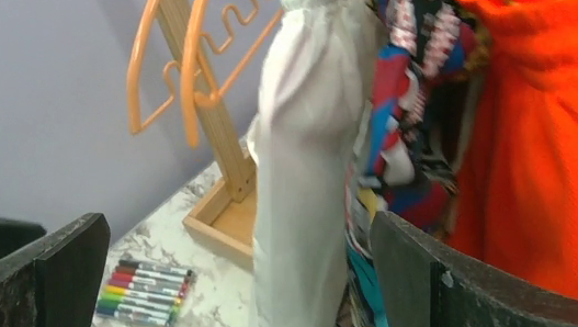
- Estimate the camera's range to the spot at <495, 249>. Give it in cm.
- 38.0 cm.
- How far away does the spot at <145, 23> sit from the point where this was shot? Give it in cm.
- 39.4 cm.
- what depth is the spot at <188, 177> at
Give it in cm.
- 95.1 cm.
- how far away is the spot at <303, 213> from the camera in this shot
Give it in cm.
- 39.5 cm.
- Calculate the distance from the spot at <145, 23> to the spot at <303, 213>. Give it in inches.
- 8.2 in.
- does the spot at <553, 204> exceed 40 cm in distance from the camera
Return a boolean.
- False
